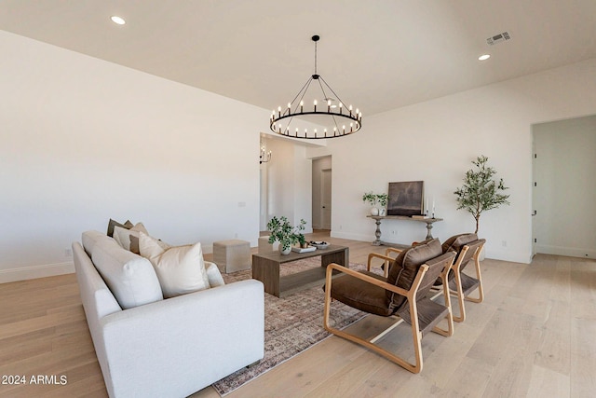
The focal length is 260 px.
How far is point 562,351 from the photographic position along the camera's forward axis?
2098 millimetres

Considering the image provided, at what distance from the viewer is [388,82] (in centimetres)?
501

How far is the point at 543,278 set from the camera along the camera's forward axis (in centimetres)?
397

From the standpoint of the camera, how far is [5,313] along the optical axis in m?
2.71

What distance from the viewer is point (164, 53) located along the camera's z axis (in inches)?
159

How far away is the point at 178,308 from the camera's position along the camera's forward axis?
57.2 inches

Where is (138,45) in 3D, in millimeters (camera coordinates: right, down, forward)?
(-2313, -2225, 3820)

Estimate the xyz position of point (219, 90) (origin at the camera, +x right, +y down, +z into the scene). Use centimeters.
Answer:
(-164, -225, 549)

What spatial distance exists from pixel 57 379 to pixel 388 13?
4.51 m

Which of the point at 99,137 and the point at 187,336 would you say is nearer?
the point at 187,336

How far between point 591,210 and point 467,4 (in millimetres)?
5000

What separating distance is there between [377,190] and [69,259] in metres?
6.46

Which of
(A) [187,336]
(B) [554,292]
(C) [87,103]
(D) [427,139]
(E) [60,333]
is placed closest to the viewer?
(A) [187,336]

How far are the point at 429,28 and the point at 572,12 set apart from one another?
156cm

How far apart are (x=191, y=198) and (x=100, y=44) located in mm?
2786

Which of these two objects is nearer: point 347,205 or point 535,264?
point 535,264

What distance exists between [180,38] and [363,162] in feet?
17.0

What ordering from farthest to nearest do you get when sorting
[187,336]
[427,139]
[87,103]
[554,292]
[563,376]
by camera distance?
[427,139]
[87,103]
[554,292]
[563,376]
[187,336]

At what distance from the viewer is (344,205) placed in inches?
307

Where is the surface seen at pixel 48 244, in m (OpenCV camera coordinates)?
(-3.70, 0.68, 3.92)

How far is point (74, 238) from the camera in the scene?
161 inches

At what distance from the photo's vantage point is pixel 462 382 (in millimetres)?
1744

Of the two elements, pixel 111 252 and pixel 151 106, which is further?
pixel 151 106
